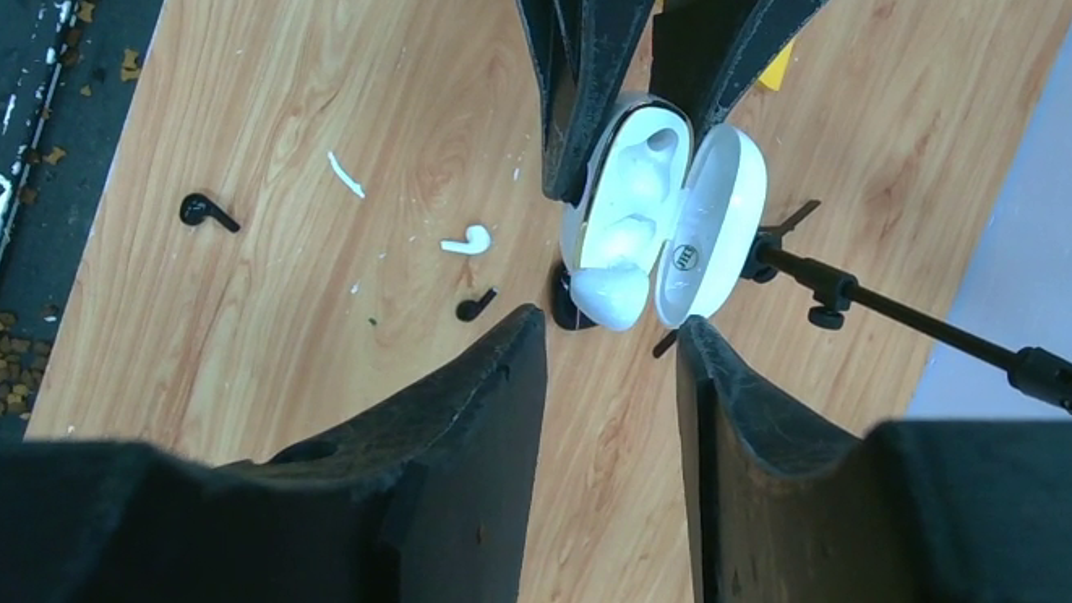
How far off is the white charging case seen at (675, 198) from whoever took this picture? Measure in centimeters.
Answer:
around 17.7 cm
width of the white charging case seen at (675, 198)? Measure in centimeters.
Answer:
around 4.2 cm
